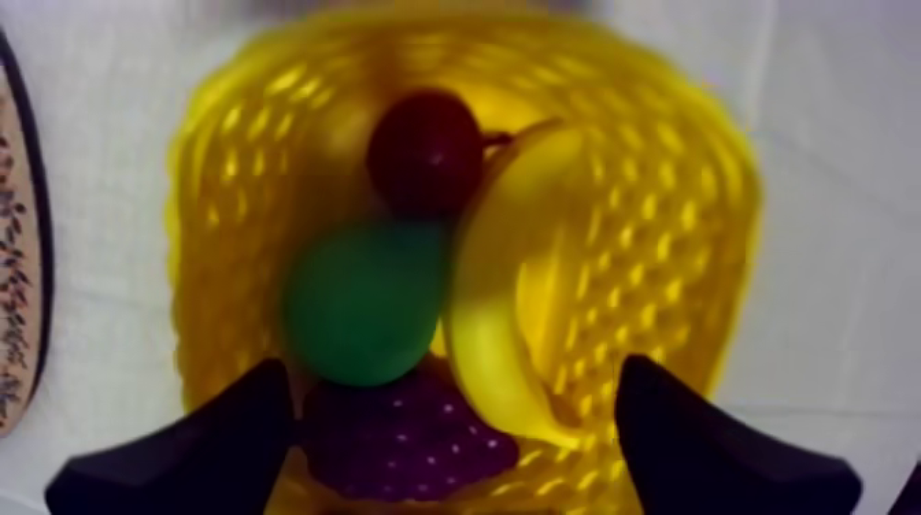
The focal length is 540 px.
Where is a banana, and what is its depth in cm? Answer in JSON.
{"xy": [496, 375], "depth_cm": 22.0}
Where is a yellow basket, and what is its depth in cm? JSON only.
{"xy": [270, 182], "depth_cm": 17.2}
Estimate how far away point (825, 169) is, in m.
0.275
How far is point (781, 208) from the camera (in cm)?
27.5
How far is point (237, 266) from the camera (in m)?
0.154
